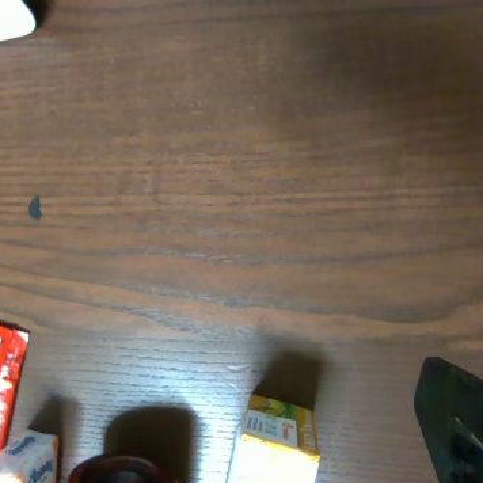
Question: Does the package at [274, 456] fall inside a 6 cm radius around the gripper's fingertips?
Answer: no

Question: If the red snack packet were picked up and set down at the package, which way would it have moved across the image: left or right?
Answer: right

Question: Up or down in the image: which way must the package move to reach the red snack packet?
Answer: up

